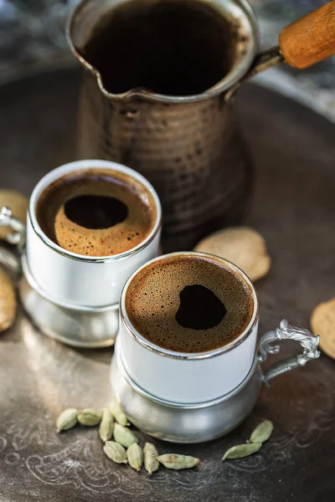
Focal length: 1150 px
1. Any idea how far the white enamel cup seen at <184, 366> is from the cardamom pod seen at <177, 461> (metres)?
0.053
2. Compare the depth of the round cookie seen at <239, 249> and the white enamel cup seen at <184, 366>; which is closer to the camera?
white enamel cup
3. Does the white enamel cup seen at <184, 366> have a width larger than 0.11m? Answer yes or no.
no
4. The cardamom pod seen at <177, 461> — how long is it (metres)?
0.017
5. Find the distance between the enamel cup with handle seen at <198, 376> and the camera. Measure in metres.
0.446
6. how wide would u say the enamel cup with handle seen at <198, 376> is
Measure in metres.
0.083
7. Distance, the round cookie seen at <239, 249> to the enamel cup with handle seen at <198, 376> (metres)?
0.110
